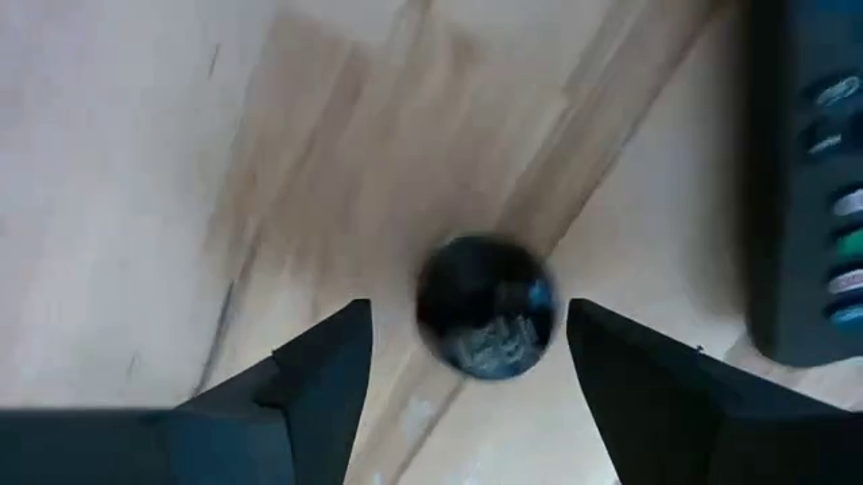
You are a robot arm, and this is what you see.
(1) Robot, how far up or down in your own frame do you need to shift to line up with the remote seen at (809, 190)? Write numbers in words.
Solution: Up three centimetres.
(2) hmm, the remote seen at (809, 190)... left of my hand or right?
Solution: Right.
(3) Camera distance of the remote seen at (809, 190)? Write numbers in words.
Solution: Ten centimetres.
